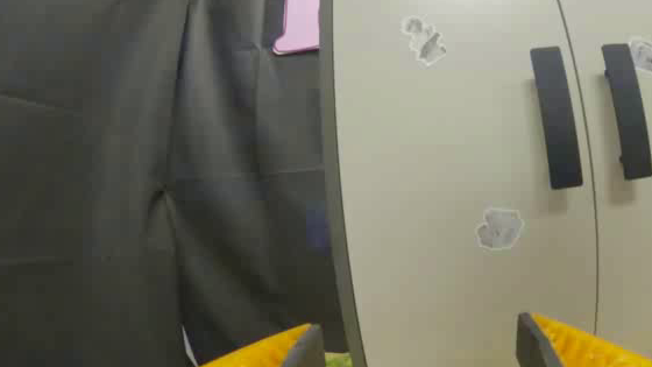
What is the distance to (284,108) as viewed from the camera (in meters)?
1.18

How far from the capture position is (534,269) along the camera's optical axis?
0.40m

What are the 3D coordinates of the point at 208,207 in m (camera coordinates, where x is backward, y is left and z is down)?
(-1.206, 0.394, 0.099)

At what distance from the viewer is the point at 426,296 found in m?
0.43

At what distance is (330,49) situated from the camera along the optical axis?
499 mm

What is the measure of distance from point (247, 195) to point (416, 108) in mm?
843

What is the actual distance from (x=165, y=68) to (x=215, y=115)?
28.6 centimetres

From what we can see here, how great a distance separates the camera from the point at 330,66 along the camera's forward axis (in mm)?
497

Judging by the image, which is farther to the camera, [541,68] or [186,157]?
[186,157]

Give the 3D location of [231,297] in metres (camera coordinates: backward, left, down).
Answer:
(-1.205, 0.340, 0.442)

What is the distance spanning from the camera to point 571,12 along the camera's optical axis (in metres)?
0.38

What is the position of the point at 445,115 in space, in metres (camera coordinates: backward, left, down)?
(-0.438, -0.147, -0.095)

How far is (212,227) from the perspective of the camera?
120.5cm

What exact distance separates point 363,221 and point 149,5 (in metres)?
1.23

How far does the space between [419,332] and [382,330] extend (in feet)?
0.16

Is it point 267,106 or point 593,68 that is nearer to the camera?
point 593,68

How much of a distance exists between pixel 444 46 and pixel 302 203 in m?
0.81

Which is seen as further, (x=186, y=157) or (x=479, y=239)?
(x=186, y=157)

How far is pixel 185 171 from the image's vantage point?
121.7cm

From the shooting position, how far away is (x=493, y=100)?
1.372 feet

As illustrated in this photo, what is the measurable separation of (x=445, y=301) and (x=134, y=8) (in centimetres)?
135.1
